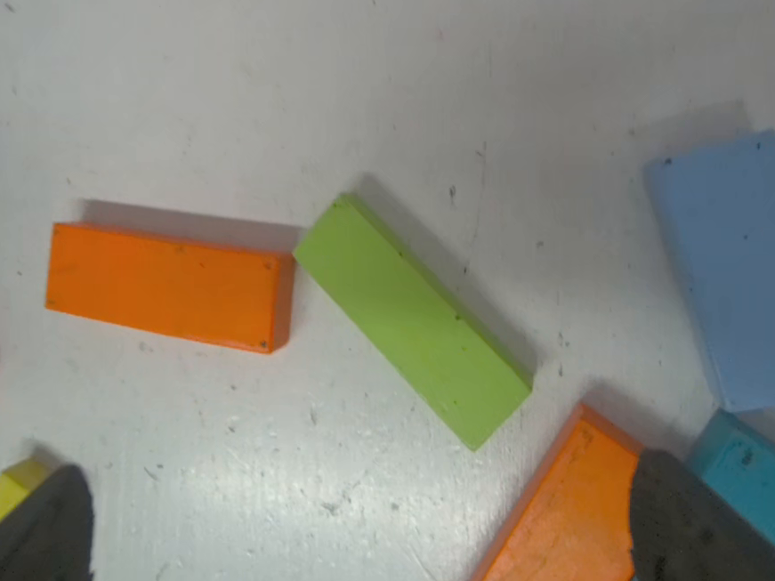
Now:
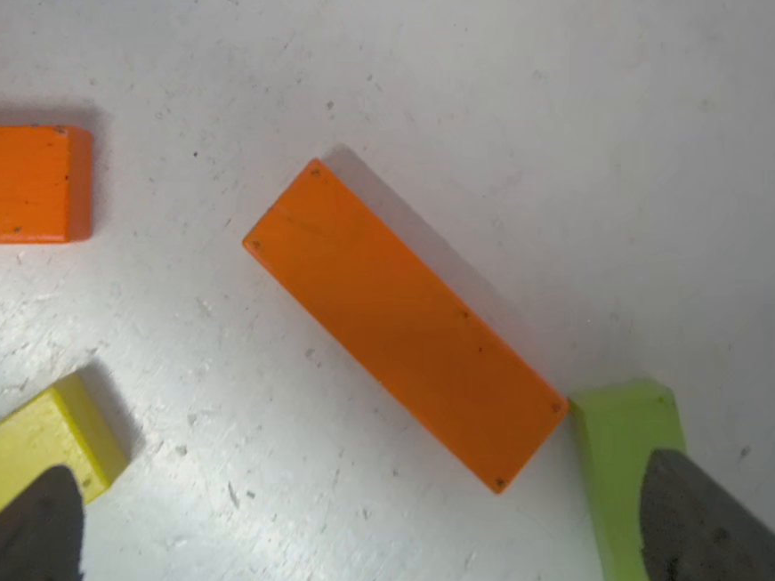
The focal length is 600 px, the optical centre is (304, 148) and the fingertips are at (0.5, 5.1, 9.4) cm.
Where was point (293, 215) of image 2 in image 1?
[59, 267]
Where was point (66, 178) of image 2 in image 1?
out of view
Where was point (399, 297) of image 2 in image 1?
[140, 270]
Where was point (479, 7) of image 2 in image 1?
[112, 48]
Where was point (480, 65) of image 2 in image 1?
[132, 82]
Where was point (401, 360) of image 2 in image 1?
[166, 308]
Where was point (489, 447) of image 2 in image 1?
[245, 323]
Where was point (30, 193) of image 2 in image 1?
out of view
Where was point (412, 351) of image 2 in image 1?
[166, 298]
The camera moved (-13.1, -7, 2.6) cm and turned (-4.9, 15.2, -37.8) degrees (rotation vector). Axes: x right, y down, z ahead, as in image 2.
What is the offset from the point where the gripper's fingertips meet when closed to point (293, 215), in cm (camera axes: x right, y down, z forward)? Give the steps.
Same point in image 1: (59, 267)
Lens distortion: small
With the camera's turn undone = (59, 267) rotated by (4.9, -15.2, 37.8) degrees = (-152, -27)
Shift in x = -152 − 293 = -445 px
Pixels from centre = -152 − 304 = -456 px
Depth = (focal length × move right − pixels from centre × move ahead) / shift = (600 × (-13.1) − (-456) × 2.6) / (-445) = (-7860 − (-1185.6)) / (-445) = -6674.4 / (-445) = 15.0 cm
Right of the camera = (x − centre x) × depth / focal length = (293 − 304) × 15.0 / 600 = -0.3 cm
Down from the camera = (y − centre y) × depth / focal length = (215 − 148) × 15.0 / 600 = 1.7 cm
Offset = (right, down, depth) − fingertips = (-0.3, 1.7, 15.0) − (0.5, 5.1, 9.4) = (-0.8, -3.4, 5.6) cm
Between the fingers? no
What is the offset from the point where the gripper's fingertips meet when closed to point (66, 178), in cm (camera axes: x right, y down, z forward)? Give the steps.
Same point in image 1: out of view, so can't triangulate
Depth ≈ 15.5 cm
Right of the camera = (x − centre x) × depth / focal length = (66 − 304) × 15.5 / 600 = -6.1 cm
Down from the camera = (y − centre y) × depth / focal length = (178 − 148) × 15.5 / 600 = 0.8 cm
Offset = (right, down, depth) − fingertips = (-6.1, 0.8, 15.5) − (0.5, 5.1, 9.4) = (-6.6, -4.3, 6.1) cm
Between the fingers? no
